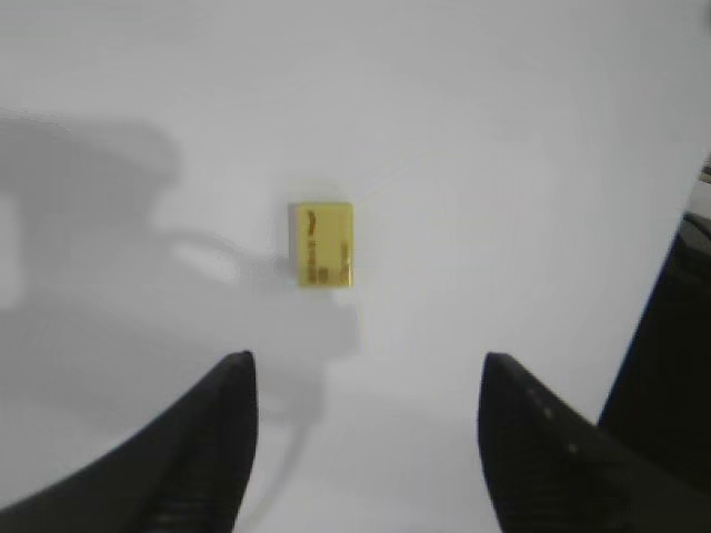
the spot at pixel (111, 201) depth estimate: 0.210 m
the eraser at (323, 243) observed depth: 0.206 m
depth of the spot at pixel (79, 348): 0.218 m
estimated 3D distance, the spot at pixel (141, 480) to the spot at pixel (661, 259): 0.215 m
